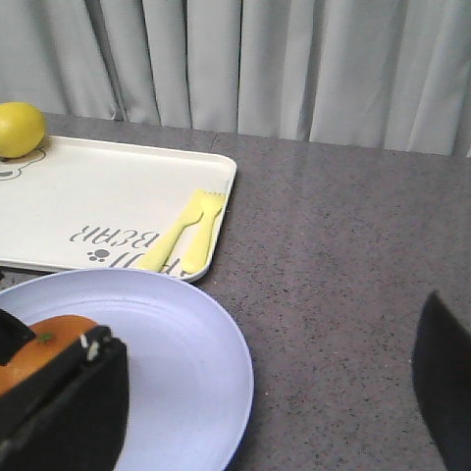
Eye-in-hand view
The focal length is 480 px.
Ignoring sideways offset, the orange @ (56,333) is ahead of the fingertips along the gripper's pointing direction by 16.0 centimetres.
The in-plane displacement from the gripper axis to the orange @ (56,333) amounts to 12.8 centimetres to the left and 9.8 centimetres down.
